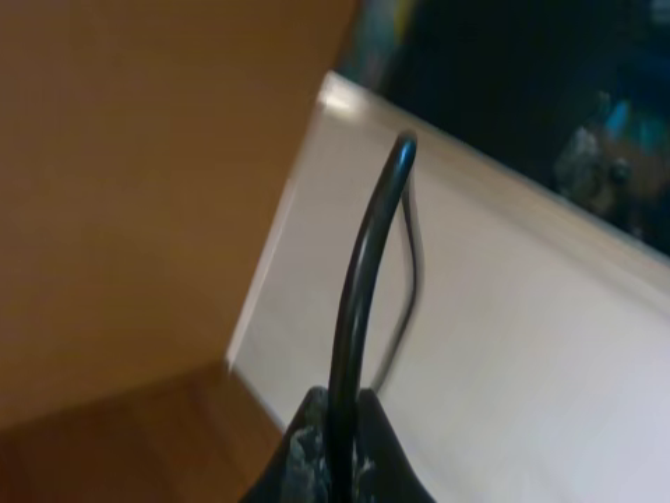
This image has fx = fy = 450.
[request] Estimate how far from the lens the spot at 57,37 is.
A: 112.5 centimetres
B: 59.5 centimetres
C: 31.4 centimetres
[reply] C
[request] Along the viewing direction, how far away is the spot at 42,390?
A: 45.0 centimetres
B: 20.8 centimetres
[reply] A
[request] Judge whether the spot at 438,405 lies more than 82 centimetres away from the camera.
A: Yes
B: No
[reply] B
[request] Give me the range from the camera to the spot at 155,239.
A: 45.2 centimetres
B: 77.8 centimetres
C: 15.2 centimetres
D: 26.3 centimetres
[reply] A
[request] What's farther from the viewpoint: the spot at 129,38 or the spot at 358,172?
A: the spot at 358,172
B: the spot at 129,38
[reply] A
[request] How far back from the lens is the spot at 288,419?
A: 56.1 centimetres
B: 32.8 centimetres
[reply] A
[request] Can you estimate how far the spot at 129,38 is from the spot at 42,390?
A: 8.0 centimetres
B: 70.6 centimetres
C: 16.5 centimetres
D: 34.1 centimetres
[reply] D
